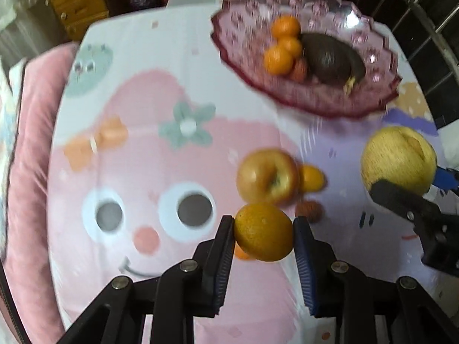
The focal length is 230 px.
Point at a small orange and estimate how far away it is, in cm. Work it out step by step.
Location: (312, 178)
Opposite edges: (313, 165), (313, 192)
Size in the image = 192 - 165 = 27 px
Real size ≈ 3.1 cm
Distance from the camera = focal length * real size / size in the image = 230 * 3.1 / 27 = 26.4 cm
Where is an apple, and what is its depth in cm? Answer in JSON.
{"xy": [267, 176], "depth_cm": 21.5}
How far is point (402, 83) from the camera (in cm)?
36.0
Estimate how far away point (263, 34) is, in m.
0.318
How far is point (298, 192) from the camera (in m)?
0.272
